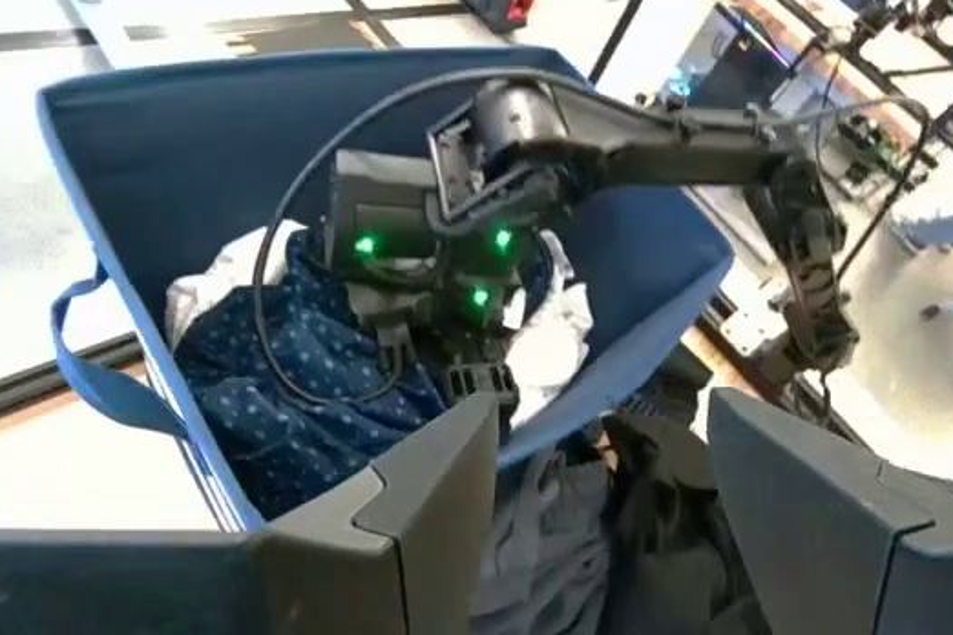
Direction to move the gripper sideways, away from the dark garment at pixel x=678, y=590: left.
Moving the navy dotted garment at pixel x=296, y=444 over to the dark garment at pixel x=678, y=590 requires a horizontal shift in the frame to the right.
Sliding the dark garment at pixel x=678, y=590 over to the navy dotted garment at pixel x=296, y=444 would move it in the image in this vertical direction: up.
